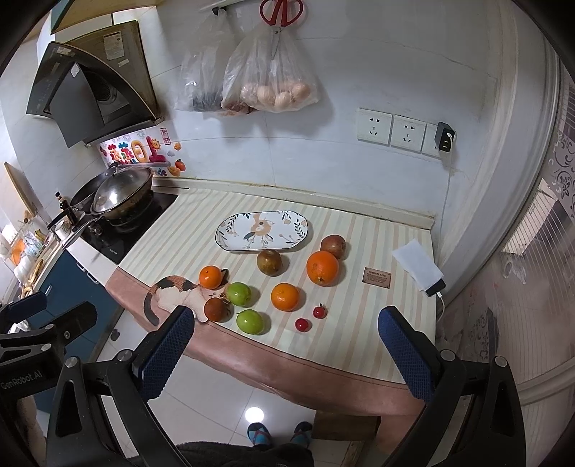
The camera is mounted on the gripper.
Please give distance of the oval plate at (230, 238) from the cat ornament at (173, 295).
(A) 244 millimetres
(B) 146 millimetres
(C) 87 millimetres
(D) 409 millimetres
A
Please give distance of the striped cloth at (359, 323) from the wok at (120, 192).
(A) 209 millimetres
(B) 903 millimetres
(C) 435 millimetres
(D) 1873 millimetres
B
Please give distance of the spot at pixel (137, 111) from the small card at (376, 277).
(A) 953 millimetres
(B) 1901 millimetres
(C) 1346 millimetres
A
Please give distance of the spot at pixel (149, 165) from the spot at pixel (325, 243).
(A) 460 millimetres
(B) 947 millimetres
B
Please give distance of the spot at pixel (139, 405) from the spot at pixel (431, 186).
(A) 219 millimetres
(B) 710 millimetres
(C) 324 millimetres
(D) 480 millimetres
B
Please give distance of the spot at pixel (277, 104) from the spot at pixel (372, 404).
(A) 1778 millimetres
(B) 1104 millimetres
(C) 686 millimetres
C
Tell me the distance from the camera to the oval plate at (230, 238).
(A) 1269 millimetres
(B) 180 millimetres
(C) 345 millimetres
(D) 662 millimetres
D
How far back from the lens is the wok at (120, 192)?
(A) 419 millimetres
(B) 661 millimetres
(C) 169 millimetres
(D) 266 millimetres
B
